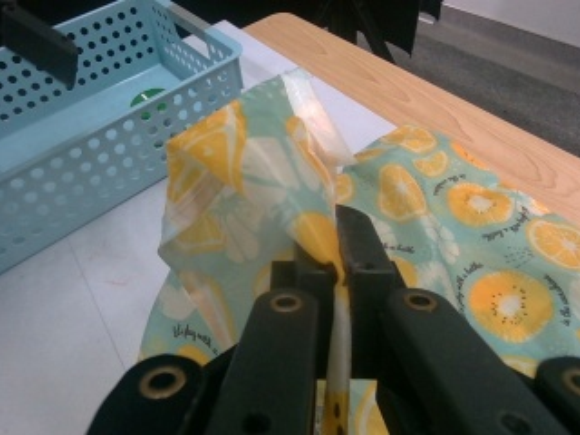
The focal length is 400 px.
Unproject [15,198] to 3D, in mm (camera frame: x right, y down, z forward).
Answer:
(-201, -14, 288)

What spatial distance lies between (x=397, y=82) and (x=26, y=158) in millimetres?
412

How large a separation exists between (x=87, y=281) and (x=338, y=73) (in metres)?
0.35

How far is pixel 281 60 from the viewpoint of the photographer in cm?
47.6

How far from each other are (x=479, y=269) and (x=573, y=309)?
5.7 cm

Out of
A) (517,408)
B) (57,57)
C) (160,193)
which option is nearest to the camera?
(517,408)

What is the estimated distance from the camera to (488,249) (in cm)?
27.2

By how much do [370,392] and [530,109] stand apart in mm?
1379

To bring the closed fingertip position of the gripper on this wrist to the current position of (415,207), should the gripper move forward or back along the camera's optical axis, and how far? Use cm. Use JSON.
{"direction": "forward", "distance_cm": 16.9}

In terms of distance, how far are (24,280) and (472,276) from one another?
342 millimetres

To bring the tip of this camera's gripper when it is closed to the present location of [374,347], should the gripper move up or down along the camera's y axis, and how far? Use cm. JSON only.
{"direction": "down", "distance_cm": 2.0}

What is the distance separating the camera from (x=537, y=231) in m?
0.27

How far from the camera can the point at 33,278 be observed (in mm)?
318

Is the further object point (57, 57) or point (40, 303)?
point (40, 303)

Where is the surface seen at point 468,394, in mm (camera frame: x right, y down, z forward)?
(23, 22, 49)

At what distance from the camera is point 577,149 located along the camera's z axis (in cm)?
115.7

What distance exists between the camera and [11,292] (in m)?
0.31

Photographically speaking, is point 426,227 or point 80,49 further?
point 80,49

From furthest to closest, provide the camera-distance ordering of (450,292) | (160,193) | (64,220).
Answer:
(160,193) > (64,220) > (450,292)

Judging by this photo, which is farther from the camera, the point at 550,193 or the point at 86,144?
the point at 550,193

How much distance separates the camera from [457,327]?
0.207 feet

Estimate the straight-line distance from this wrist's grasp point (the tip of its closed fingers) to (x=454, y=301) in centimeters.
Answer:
17.8

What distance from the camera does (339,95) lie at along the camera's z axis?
0.42 meters

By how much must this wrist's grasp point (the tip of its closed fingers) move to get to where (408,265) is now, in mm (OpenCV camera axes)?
(68, 25, 146)

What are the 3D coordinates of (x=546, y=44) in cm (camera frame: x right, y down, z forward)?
(92.7, -62.6, 140.4)

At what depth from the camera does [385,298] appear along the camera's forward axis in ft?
0.25

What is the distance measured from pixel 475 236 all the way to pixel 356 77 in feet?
0.87
